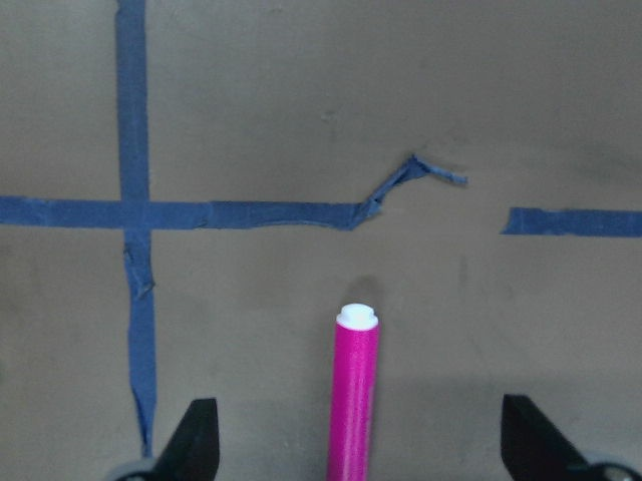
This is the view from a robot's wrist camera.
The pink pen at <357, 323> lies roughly 30 mm from the fingertips.
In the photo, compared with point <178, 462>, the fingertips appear higher.
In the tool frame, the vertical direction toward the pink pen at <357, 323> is up.
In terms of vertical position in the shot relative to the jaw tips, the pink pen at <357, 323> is further up.
